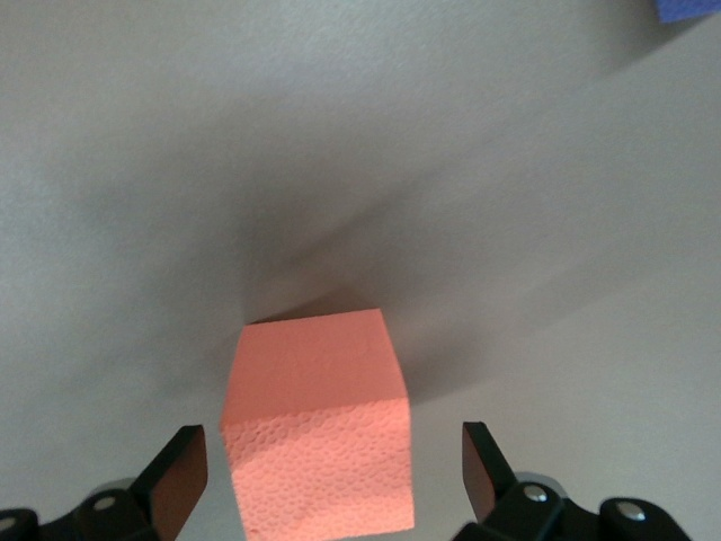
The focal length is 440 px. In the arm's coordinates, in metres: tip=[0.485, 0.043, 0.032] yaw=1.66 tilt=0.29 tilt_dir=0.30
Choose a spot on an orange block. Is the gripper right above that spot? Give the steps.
Orange block: pixel (317, 419)
Where the gripper would land: (334, 431)
Error right in the image ≈ -0.005 m
Error up in the image ≈ 0.028 m
Image right, in the arm's axes = (cos(yaw), sin(yaw)) = (cos(1.66), sin(1.66)) = (-0.089, 0.996)
Image up, in the arm's axes = (-sin(yaw), cos(yaw)) = (-0.996, -0.089)
Move = error right * image right + error up * image up = -0.005 * (-0.089, 0.996) + 0.028 * (-0.996, -0.089) = (-0.027, -0.007) m
New position = tip + move = (0.485, 0.043) + (-0.027, -0.007) = (0.458, 0.036) m
Length of the move = sqrt((-0.027)^2 + (-0.007)^2) = 0.028 m
Lined up (within 0.02 m)? 0.028 >= 0.02, so no
